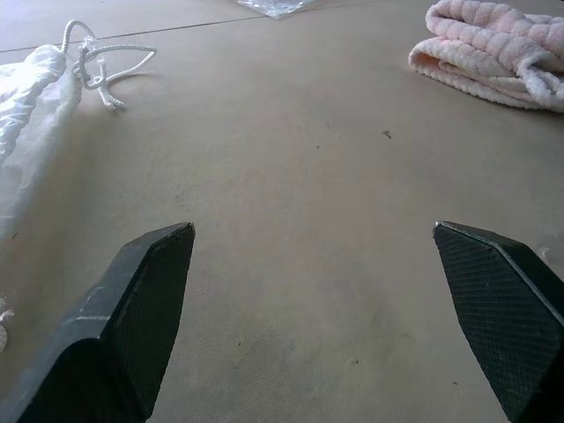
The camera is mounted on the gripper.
Which is closer to the camera if you compare the surface at <449, 88> and the surface at <213, 399>? -> the surface at <213, 399>
Along the viewing direction, how far away is the surface at <156, 107> in centimetres? No need to be exact. -> about 21 centimetres
how far away is the surface at <168, 88> from the camera in this shot
I need it in centimetres. No need to be exact. -> about 23 centimetres
Give me the depth of the surface at <188, 179>. I need it in centimetres. No need to be exact. -> about 17 centimetres
Estimate the depth separation of the surface at <463, 106> relative to the surface at <248, 382>. I need it in centimetres. No need to be exact. -> about 13 centimetres
